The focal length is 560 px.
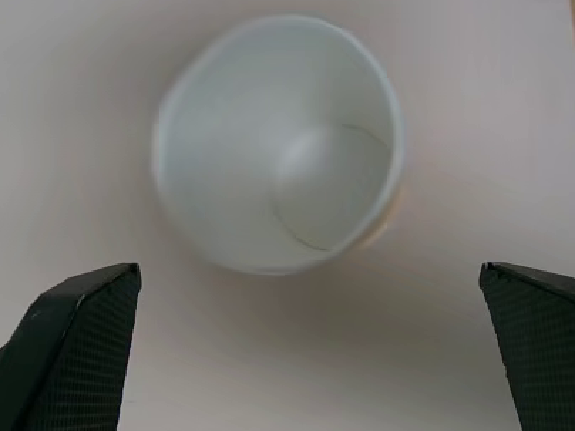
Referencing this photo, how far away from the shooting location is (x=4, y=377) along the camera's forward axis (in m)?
0.06

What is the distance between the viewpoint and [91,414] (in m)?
0.07

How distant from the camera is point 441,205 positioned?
22.4 centimetres

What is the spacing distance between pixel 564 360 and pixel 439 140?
157 mm

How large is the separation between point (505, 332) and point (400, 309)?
4.87 inches

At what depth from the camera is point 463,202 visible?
222 millimetres

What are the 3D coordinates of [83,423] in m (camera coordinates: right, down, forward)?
(-0.027, 0.028, 0.071)

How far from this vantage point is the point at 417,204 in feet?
0.74

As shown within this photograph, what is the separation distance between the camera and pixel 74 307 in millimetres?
73

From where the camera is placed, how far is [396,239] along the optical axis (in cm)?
22.6

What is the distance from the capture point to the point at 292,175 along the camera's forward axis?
0.24 metres

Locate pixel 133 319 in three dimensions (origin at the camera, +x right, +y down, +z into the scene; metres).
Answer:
(-0.028, 0.019, 0.098)

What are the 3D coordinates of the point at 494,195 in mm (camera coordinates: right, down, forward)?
(79, -7, 220)

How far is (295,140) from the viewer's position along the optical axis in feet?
0.79
